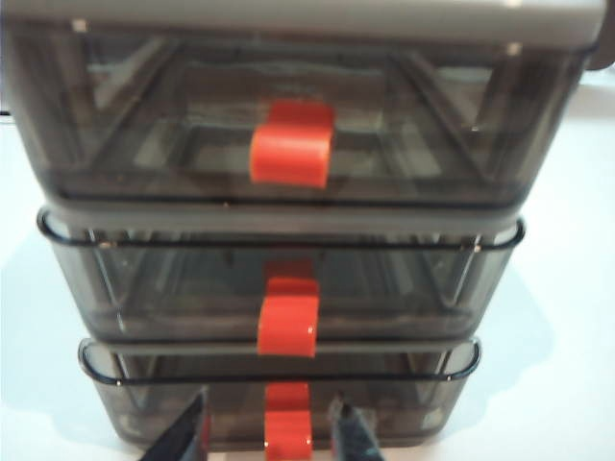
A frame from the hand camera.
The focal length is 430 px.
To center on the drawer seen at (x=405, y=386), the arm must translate right.
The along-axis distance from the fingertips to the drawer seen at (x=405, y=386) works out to 43 mm.
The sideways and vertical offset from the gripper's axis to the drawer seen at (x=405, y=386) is 40 mm to the right and 42 mm down.
